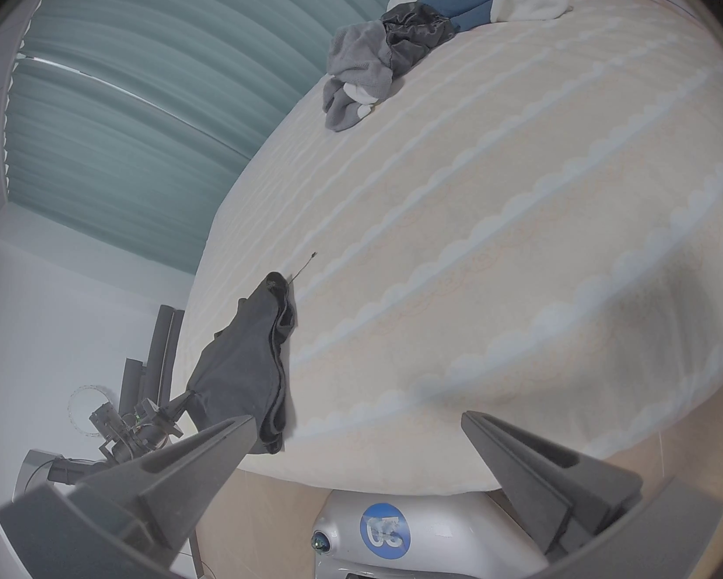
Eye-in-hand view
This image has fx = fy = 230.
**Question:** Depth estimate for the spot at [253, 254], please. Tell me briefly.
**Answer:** The depth at the spot at [253, 254] is 17.5 inches.

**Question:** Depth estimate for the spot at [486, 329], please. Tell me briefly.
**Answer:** The depth at the spot at [486, 329] is 4.9 inches.

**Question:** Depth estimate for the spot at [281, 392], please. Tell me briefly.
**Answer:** The depth at the spot at [281, 392] is 8.6 inches.

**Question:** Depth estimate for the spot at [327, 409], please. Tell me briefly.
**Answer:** The depth at the spot at [327, 409] is 7.2 inches.

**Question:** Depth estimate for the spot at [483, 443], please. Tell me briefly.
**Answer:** The depth at the spot at [483, 443] is 2.7 inches.

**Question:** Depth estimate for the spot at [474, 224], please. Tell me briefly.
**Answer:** The depth at the spot at [474, 224] is 6.0 inches.

